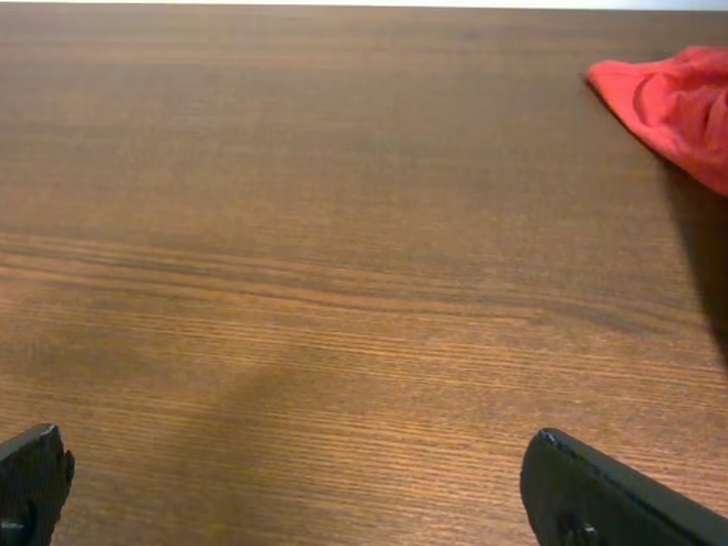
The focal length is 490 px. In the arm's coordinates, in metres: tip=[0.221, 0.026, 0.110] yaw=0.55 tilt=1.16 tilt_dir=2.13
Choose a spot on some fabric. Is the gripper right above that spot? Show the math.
Fabric: at (674, 97)
Going straight down, the gripper lands: below the image
Error right in the image ≈ 0.281 m
Error up in the image ≈ 0.307 m
Image right, in the arm's axes = (cos(yaw), sin(yaw)) = (cos(0.55), sin(0.55)) = (0.853, 0.523)
Image up, in the arm's axes = (-sin(yaw), cos(yaw)) = (-0.523, 0.853)
Move = error right × image right + error up × image up = 0.281 × (0.853, 0.523) + 0.307 × (-0.523, 0.853) = (0.079, 0.409) m
Target = tip + move = (0.221, 0.026) + (0.079, 0.409) = (0.300, 0.435) m
Length of the move = √(0.079² + 0.409²) = 0.417 m
Lined up (within 0.02 m)? 0.417 ≥ 0.02, so no
